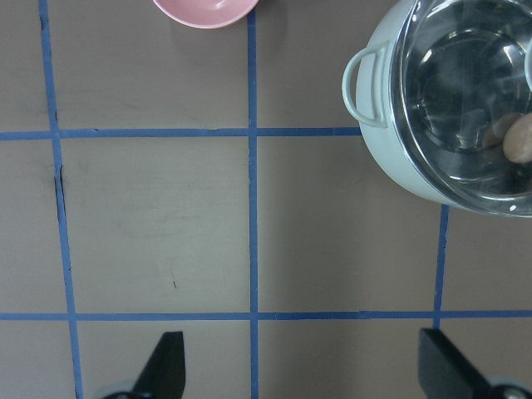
| left or right from the fingertips to the brown egg at pixel column 518, row 139 | right |
| the pot at pixel column 445, row 68 distance from fingertips | 37 cm |
| wrist-cam vertical offset from the tool axis to the brown egg at pixel column 518, row 139 | 10 cm up |
| the brown egg at pixel column 518, row 139 approach depth from the fingertips | 25 cm |
